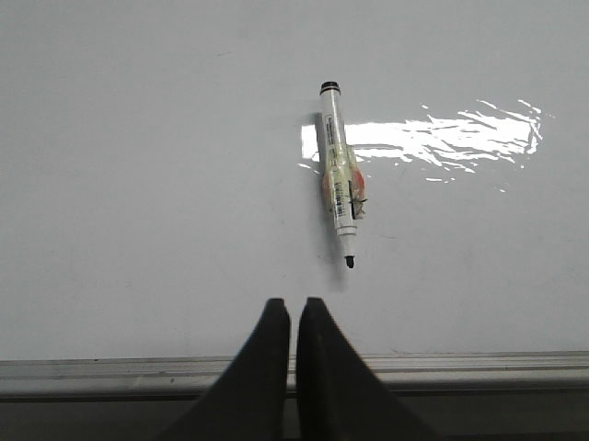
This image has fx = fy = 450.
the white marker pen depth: 304 millimeters
